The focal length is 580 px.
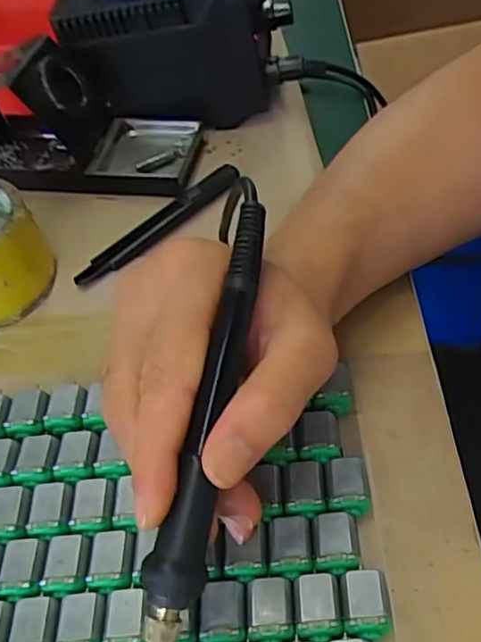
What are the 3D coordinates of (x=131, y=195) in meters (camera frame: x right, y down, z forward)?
(-0.074, -0.083, 0.446)

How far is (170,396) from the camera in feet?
0.652

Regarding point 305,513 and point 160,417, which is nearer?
point 160,417

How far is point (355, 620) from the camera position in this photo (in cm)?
20.6

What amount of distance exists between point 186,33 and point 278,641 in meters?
0.392

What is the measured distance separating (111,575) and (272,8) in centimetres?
42.2

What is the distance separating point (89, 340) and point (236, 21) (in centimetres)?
24.4

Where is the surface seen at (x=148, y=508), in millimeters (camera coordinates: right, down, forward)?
(-30, 62, 187)

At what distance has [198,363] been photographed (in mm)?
205

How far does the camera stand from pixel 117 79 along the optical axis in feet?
1.559

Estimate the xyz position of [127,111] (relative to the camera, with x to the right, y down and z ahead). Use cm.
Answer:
(-8.2, -15.1, 49.2)

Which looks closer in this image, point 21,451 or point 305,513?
point 305,513

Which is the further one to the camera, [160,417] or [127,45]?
[127,45]

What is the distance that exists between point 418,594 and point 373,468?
6.3 cm

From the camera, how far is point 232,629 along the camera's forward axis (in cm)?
21.2

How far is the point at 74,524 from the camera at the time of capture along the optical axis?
255mm

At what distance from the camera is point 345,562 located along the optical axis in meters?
0.224

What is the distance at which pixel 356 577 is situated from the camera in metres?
0.218

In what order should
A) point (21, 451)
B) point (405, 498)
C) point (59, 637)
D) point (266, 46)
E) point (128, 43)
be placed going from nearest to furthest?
point (59, 637), point (405, 498), point (21, 451), point (128, 43), point (266, 46)

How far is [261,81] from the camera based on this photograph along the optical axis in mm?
475

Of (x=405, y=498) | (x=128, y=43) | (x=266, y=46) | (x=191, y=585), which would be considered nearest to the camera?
(x=191, y=585)

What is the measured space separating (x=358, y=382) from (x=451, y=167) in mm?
121

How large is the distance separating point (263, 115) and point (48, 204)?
0.175 m
